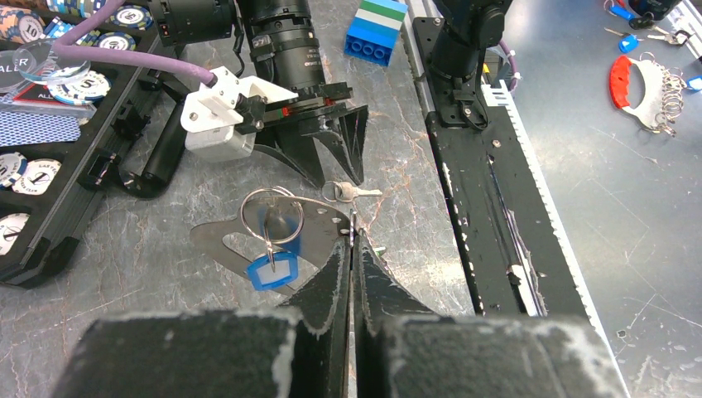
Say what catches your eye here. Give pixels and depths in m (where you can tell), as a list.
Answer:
- key (354,193): 0.398 m
- keyring (285,217)
- blue tag (269,274)

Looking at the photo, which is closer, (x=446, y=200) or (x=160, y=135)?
(x=160, y=135)

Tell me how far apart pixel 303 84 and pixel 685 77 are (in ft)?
2.126

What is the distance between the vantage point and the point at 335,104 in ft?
0.966

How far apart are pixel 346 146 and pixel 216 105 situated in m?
0.132

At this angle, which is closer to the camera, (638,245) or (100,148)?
(100,148)

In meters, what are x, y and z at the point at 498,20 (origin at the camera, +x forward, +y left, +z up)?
(0.386, -0.154, 0.195)

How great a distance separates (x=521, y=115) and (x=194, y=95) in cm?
41.9

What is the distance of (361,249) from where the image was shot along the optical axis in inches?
5.12

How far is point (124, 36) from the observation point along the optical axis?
1.236 feet

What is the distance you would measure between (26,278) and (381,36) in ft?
1.453

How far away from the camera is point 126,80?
35.1 centimetres

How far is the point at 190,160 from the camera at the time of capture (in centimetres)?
38.7

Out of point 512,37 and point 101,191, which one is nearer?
point 101,191

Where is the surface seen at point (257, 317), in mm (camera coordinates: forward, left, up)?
(34, 9, -11)

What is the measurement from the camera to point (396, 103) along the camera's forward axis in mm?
465

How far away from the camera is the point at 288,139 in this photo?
0.323 metres

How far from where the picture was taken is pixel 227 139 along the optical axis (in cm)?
22.3
